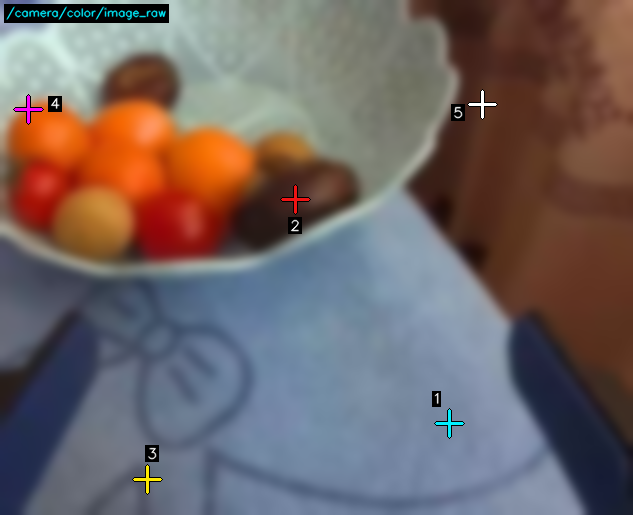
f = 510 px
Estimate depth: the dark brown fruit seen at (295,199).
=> 0.156 meters
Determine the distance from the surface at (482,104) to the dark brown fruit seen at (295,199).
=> 0.745 meters
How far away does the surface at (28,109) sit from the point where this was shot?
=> 0.173 meters
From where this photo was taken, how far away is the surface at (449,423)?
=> 0.154 meters
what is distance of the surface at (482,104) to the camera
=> 0.801 meters
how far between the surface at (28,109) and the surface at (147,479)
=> 0.145 meters
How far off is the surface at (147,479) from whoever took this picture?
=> 0.140 meters
